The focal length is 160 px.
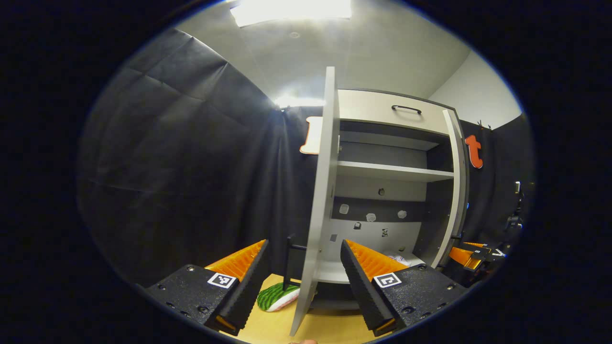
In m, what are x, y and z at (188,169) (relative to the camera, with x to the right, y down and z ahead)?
(-0.400, -0.020, 0.407)

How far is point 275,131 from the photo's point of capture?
97.4cm

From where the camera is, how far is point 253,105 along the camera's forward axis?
0.710 metres

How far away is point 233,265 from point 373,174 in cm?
56.7

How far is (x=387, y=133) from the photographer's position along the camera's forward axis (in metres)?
0.499

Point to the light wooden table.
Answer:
[273, 329]

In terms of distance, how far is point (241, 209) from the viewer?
0.692 m

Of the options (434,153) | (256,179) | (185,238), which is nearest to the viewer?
(185,238)

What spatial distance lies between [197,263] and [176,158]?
0.463m

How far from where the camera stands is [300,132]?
98.3 cm

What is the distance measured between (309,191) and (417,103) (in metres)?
0.786

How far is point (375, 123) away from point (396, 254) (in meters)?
0.648

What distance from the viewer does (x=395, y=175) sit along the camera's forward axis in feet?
1.675

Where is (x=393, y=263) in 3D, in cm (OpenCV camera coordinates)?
(6.5, 7.5, 8.2)

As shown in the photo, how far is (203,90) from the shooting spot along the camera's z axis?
398mm

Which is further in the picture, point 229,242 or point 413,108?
point 229,242

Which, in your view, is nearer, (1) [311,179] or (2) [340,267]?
(2) [340,267]

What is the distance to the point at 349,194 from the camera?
0.680 m
